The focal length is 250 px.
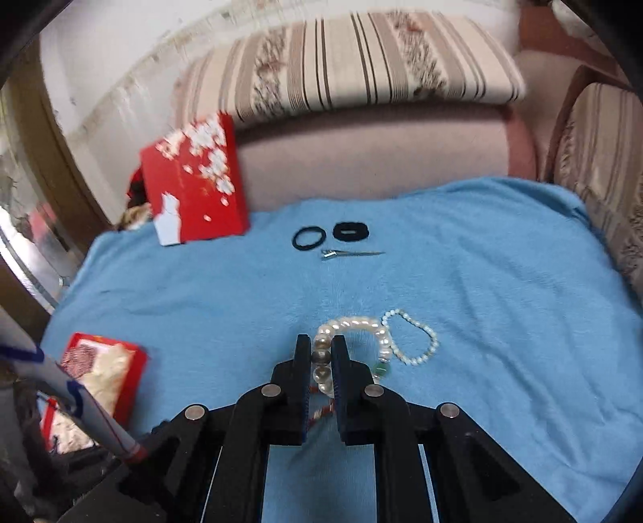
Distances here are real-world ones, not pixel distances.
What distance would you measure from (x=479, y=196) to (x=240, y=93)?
478 millimetres

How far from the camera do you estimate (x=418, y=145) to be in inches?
14.99

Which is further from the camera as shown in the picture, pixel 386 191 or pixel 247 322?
pixel 386 191

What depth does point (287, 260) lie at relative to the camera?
357mm

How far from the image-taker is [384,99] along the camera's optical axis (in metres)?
0.32

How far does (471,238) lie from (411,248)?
93 millimetres

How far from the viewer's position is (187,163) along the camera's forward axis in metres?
0.39

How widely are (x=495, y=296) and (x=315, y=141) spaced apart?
1.296 ft

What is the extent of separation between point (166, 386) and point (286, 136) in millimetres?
465

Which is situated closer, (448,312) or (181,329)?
(448,312)

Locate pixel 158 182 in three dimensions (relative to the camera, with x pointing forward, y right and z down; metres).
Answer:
(0.415, -0.335, -0.201)

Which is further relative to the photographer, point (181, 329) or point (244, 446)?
point (181, 329)

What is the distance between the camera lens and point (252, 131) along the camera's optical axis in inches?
16.73

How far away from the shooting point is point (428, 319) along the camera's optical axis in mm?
242

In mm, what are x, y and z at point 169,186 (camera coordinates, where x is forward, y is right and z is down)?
(415, -304, -188)

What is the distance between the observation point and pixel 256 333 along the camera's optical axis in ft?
0.92

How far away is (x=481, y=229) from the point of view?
30.5 cm
